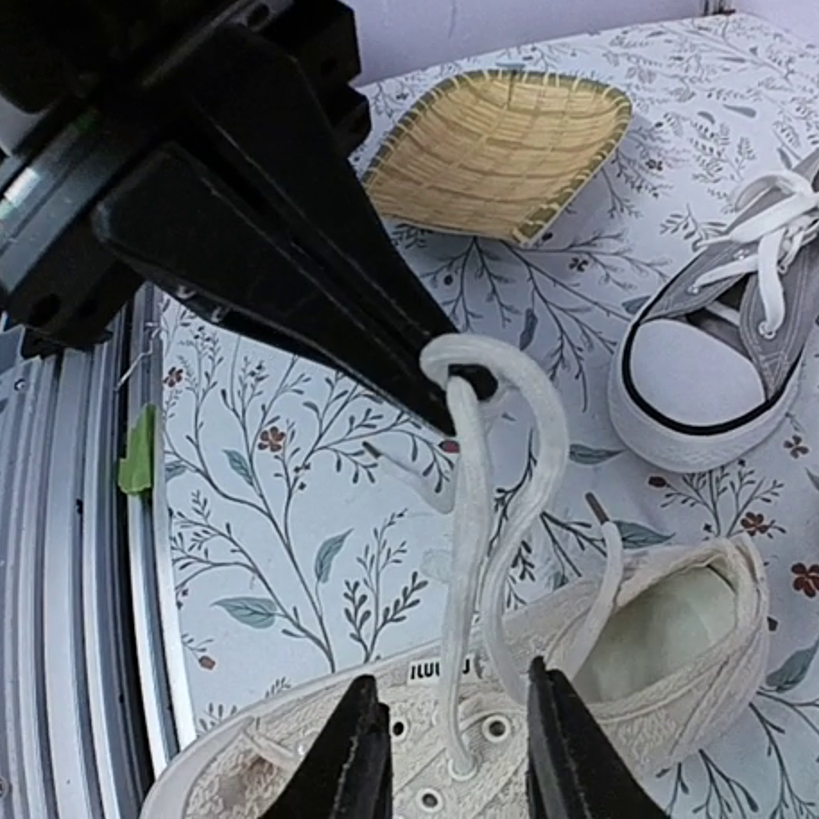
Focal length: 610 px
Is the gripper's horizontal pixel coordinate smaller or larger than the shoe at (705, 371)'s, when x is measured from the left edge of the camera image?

smaller

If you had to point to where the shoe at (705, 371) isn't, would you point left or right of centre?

left

